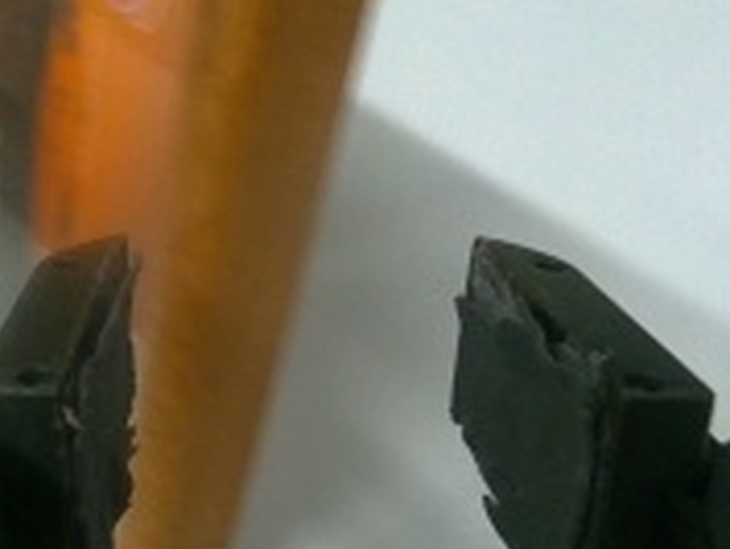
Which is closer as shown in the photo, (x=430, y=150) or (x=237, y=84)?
(x=237, y=84)

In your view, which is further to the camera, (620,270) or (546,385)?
(620,270)

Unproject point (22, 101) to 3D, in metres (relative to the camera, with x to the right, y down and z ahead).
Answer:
(-0.064, -0.032, 0.159)

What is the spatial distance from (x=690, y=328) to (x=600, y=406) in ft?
0.527

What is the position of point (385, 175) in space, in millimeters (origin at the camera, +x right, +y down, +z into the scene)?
(5, -29, 270)

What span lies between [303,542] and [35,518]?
0.136 metres

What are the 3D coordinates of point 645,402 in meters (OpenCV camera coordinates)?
(0.021, 0.010, 0.072)

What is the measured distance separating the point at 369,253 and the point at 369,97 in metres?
0.068

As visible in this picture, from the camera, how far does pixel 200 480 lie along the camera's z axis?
0.499ft

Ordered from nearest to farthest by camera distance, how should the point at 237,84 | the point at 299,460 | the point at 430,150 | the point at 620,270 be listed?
the point at 237,84 < the point at 299,460 < the point at 620,270 < the point at 430,150

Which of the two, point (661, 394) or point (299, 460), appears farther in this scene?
point (299, 460)

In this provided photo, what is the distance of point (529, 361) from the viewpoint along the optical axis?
0.086 m

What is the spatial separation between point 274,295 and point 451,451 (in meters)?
0.085

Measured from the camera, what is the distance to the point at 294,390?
224mm

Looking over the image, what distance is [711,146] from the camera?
0.264 m

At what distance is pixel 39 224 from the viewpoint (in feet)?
0.534

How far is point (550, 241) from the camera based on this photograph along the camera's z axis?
24.7 centimetres

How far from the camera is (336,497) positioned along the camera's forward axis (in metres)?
0.204

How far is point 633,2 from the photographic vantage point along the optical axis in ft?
1.022

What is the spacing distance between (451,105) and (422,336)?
0.292 ft

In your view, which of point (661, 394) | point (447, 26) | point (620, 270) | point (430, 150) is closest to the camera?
point (661, 394)

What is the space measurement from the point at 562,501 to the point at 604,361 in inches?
0.48

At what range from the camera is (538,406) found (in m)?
0.084
